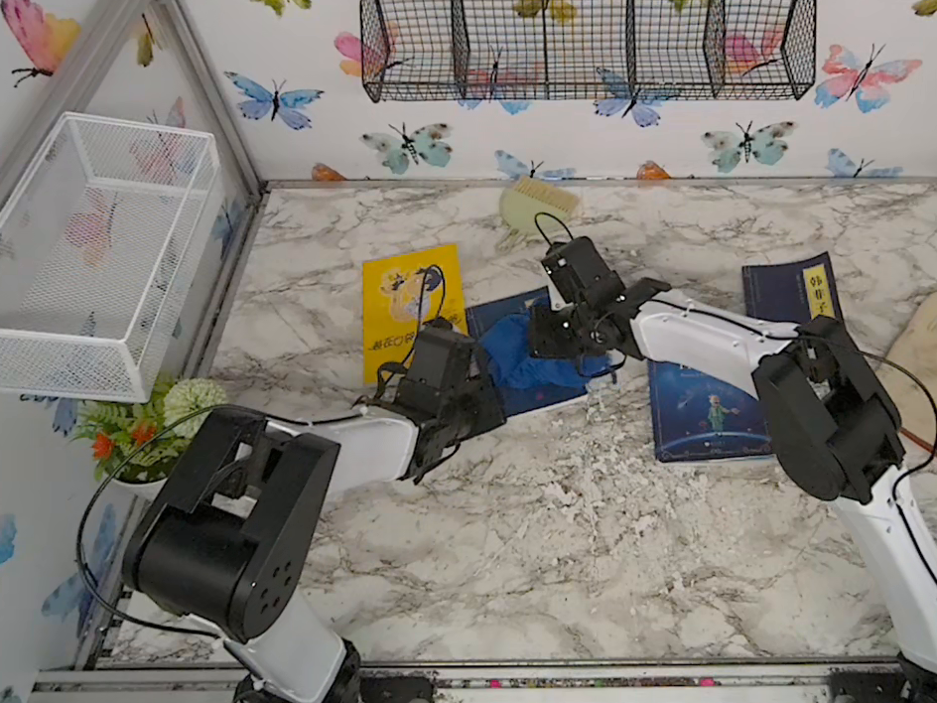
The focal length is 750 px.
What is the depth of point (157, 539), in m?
0.470
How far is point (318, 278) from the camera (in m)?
1.112
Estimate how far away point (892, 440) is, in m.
0.622
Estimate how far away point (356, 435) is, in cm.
59.1
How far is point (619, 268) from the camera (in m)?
1.129
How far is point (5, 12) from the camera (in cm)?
76.0
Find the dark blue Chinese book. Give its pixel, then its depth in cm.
(477, 320), 105.0 cm
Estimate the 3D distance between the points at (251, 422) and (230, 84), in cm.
76.5
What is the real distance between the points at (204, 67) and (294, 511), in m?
0.817
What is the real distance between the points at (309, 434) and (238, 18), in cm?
73.3
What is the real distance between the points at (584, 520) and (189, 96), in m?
0.803
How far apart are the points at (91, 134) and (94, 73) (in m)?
0.107
